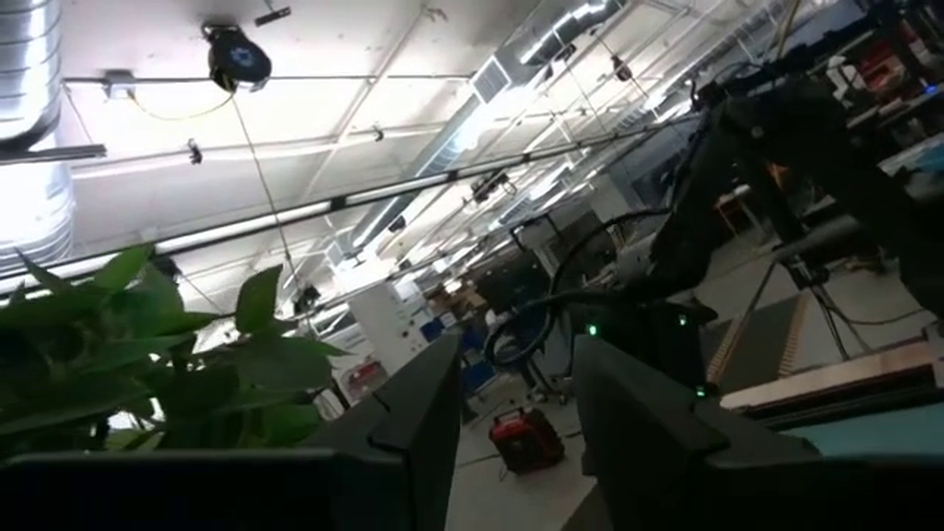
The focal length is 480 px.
Input: Advance the TCP 6 cm along its approach direction: would it remain short of the potted plant near (99, 360)?
(a) No
(b) Yes
Output: a
Input: The gripper needs to line up with the potted plant near (99, 360); what side-to-side move does that take?
(a) 12.2 cm to the right
(b) 12.2 cm to the left
Output: b
Input: Teleop check: in the wrist view, should I jog up or down to line up with the potted plant near (99, 360), and how far, in centimeters?
Output: 1.7 cm down
